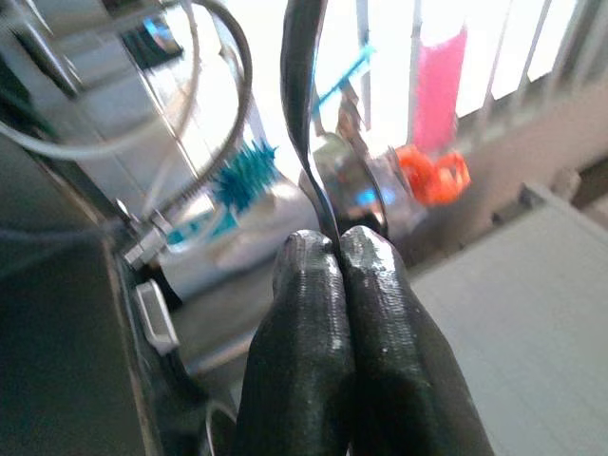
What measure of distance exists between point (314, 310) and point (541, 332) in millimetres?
753

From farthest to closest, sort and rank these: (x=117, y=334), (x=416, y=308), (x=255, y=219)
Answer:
(x=255, y=219) > (x=117, y=334) > (x=416, y=308)

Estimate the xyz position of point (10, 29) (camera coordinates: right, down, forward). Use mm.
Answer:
(-248, -167, 317)

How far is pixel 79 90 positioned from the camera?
386 mm

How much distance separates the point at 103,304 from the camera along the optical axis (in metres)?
0.408

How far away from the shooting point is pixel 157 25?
424 mm

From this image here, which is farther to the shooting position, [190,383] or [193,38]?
[190,383]

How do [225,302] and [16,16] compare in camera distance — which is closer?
[16,16]

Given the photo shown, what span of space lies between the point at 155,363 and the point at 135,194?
0.791 feet

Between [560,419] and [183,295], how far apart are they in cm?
61.7

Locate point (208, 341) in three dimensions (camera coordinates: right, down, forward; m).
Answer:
(-0.120, 0.143, 0.468)

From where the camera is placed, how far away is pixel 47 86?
387 millimetres

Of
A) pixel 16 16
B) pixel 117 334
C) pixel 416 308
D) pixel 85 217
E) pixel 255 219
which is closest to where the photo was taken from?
pixel 416 308

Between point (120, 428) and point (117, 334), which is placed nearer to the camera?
point (120, 428)

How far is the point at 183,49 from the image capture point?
444mm

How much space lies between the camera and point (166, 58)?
44.6 cm

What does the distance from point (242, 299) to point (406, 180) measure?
0.283 m

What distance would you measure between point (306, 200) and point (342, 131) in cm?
11.6

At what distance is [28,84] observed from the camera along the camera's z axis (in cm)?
38.1

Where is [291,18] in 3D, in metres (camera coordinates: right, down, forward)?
(-0.003, -0.041, 0.074)

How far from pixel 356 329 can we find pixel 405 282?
0.047ft

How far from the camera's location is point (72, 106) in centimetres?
41.1

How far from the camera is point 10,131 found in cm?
35.0
